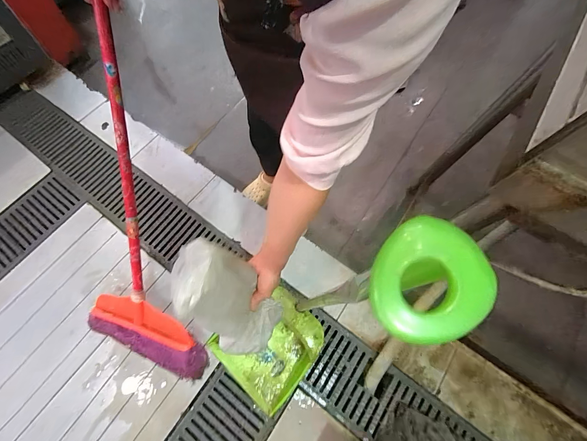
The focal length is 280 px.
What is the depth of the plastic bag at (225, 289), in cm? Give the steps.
Endpoints: (174, 261), (271, 333)
Physical size ≈ 22.6 cm
Apparent size = sqrt((271 - 174)^2 + (333 - 261)^2) = 121 px
Distance = focal length * physical size / apparent size = 280 * 22.6 / 121 = 52.3 cm
